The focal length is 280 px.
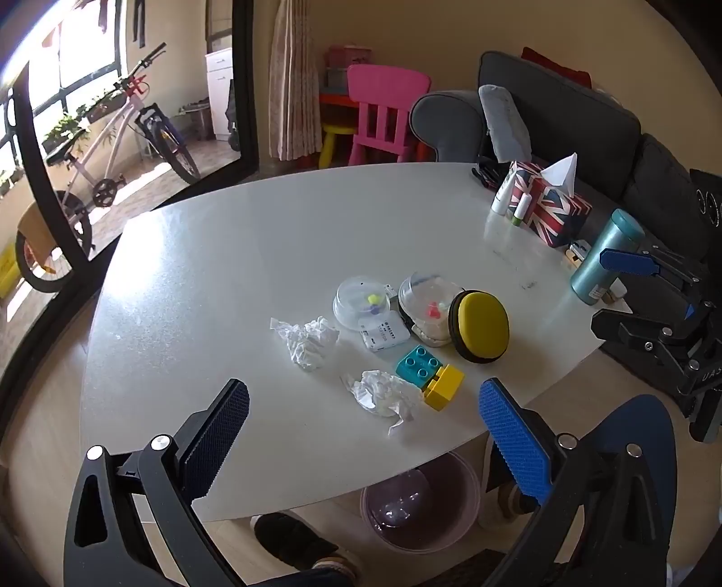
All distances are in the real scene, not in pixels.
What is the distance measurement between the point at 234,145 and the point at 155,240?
5.557ft

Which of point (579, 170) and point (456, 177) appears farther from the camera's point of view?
point (579, 170)

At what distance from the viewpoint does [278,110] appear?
3.501 feet

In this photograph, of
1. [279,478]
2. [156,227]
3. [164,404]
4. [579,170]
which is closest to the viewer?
[279,478]

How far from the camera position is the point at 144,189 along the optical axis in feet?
4.350

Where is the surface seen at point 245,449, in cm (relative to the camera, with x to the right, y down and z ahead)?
(-10.4, 12.6, 20.5)

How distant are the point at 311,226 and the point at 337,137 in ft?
4.022

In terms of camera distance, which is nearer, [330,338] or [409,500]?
[330,338]

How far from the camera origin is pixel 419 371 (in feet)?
0.799

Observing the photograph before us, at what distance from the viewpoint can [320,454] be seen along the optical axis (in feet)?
0.693

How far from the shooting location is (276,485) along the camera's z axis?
189 millimetres

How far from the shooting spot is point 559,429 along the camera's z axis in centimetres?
64.3

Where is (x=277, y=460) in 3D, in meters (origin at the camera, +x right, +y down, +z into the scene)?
(-0.074, 0.132, 0.203)

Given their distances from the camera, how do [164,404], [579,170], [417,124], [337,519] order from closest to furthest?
[164,404], [337,519], [417,124], [579,170]

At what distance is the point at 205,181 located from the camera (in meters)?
1.166

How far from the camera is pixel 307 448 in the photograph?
21.3cm

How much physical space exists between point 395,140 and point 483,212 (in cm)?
82.0

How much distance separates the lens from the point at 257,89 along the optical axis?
1.028m

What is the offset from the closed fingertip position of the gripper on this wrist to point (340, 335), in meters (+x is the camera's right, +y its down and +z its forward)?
(-0.025, -0.005, 0.157)

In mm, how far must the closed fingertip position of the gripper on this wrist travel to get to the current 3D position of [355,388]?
121

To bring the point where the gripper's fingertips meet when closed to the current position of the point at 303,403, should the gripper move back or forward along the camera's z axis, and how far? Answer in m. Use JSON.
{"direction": "forward", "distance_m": 0.108}

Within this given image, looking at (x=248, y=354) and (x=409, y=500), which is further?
(x=409, y=500)

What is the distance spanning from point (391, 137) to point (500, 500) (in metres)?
1.369

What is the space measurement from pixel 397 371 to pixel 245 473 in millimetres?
171

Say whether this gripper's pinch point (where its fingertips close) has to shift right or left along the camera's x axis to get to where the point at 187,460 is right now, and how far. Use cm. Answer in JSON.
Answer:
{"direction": "left", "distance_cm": 5.1}

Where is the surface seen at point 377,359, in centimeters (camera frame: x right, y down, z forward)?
(1.4, 5.3, 27.3)

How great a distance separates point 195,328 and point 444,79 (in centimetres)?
132.1
